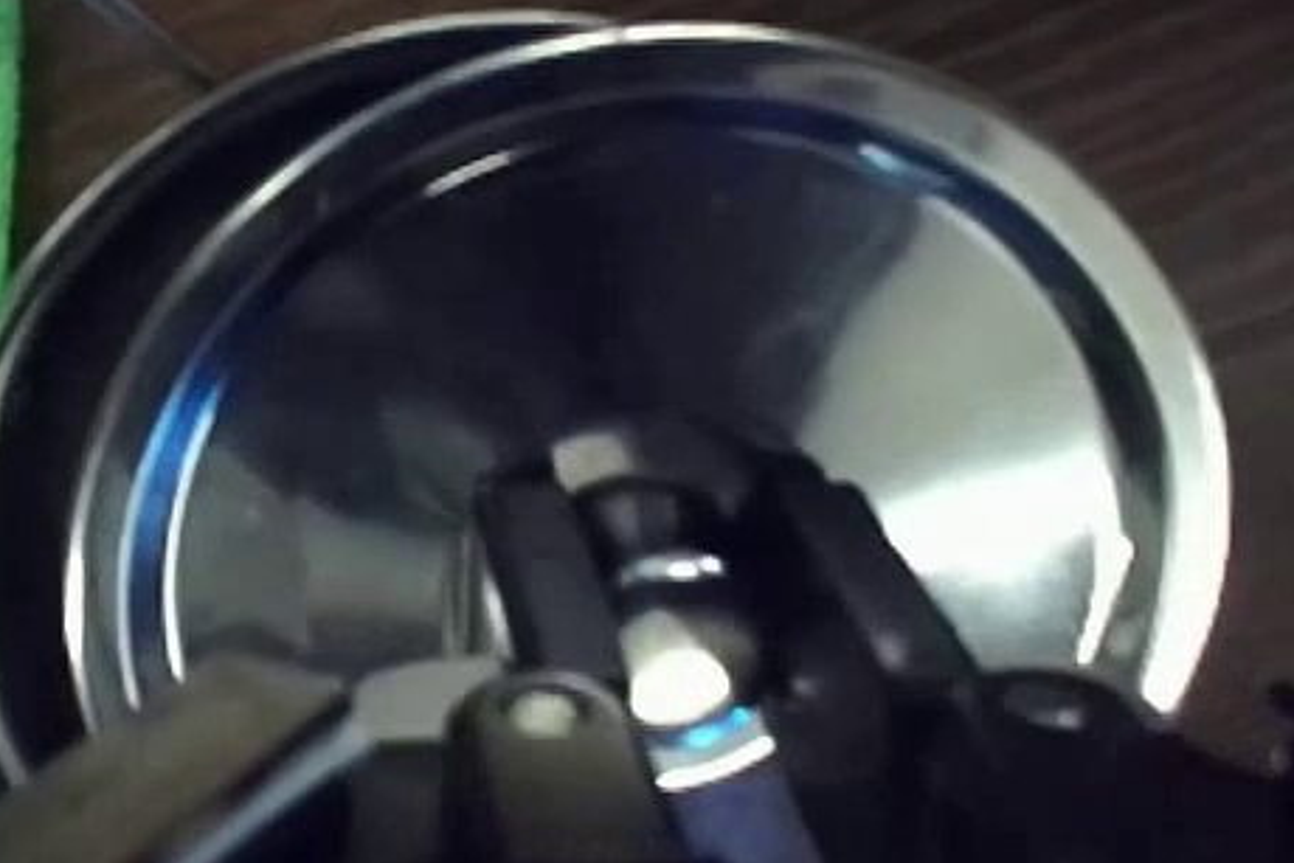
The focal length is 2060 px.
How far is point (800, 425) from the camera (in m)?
0.176
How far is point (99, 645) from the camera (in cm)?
17.5
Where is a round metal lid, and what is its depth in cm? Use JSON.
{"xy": [707, 223], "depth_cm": 17.2}
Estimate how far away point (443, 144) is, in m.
0.168
